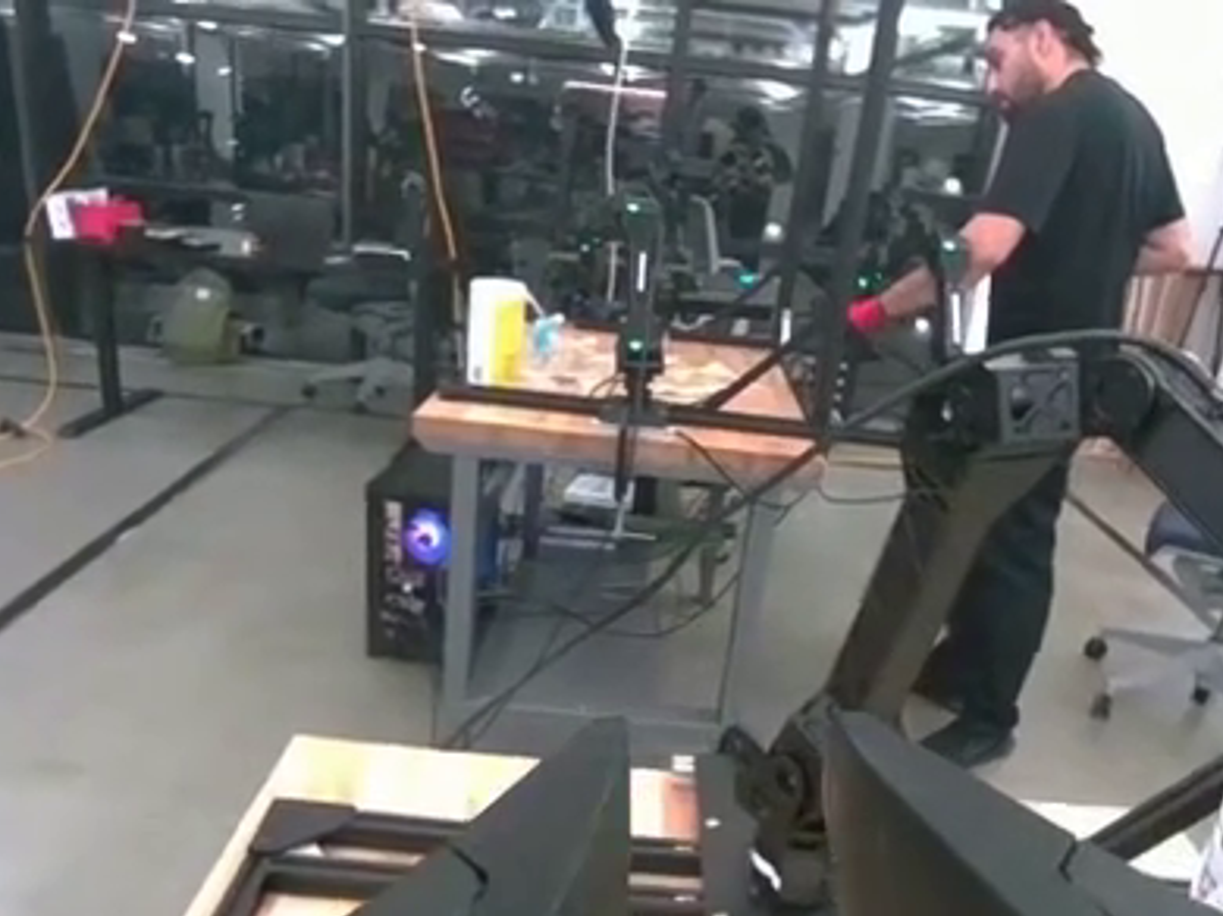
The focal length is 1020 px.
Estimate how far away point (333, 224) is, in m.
4.150
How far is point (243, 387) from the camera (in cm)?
496.5
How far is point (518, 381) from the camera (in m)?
2.049
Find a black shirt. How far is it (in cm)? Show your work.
Position in the image: (1083, 174)
Endpoints: (983, 210), (1177, 195)
Size in pixels = √((1177 − 983)² + (210 − 195)²) = 195 px
True size ≈ 40.2 cm
Distance = focal length × true size / size in pixels = 1020 × 40.2 / 195 = 210.3 cm
